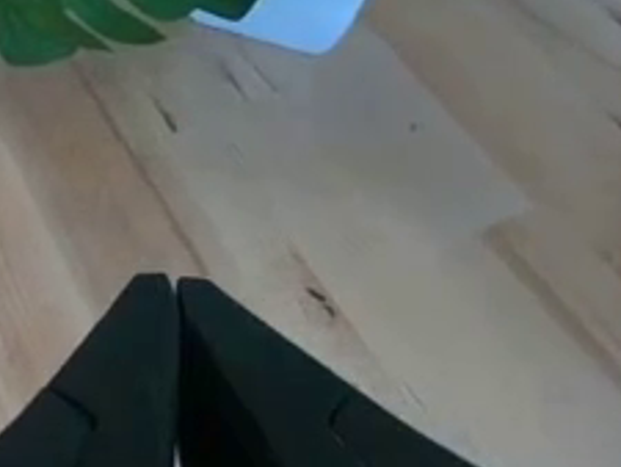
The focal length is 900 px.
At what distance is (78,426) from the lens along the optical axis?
0.07 metres

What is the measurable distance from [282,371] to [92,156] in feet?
0.66

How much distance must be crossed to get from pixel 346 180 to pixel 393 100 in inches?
1.47

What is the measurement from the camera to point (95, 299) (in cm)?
24.1

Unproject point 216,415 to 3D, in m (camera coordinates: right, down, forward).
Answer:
(-0.008, 0.016, 0.080)

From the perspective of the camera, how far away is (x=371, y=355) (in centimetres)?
24.7

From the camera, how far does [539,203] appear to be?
28.4 cm

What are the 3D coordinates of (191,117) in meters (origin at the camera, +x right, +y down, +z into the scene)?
(-0.038, -0.037, 0.283)

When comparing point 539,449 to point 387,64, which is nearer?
point 539,449

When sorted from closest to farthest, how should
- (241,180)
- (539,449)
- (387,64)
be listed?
1. (539,449)
2. (241,180)
3. (387,64)

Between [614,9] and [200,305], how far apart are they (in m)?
0.28

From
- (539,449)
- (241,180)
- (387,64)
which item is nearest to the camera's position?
(539,449)

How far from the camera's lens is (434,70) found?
1.016 ft

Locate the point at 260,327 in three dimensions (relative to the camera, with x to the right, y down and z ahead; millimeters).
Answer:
(-5, 9, 90)

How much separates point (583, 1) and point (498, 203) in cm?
10.1

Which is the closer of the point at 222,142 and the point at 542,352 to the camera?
the point at 542,352

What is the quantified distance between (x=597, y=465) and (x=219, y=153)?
0.13 metres

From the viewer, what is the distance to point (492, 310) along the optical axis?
26.1 cm

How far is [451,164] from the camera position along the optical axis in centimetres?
28.7

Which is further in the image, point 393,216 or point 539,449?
point 393,216

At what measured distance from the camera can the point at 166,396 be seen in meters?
0.07

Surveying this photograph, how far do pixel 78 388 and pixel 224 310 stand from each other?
24 mm

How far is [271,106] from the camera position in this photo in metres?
0.29
